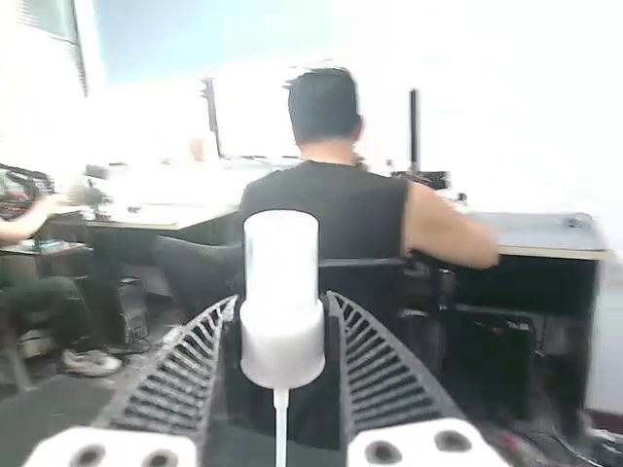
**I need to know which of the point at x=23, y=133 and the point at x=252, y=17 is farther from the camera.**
point at x=23, y=133

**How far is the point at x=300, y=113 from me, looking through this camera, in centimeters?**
91

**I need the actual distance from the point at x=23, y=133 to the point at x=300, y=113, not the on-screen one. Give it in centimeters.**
240

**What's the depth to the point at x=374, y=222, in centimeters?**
81

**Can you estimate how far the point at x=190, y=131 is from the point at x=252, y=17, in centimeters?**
74

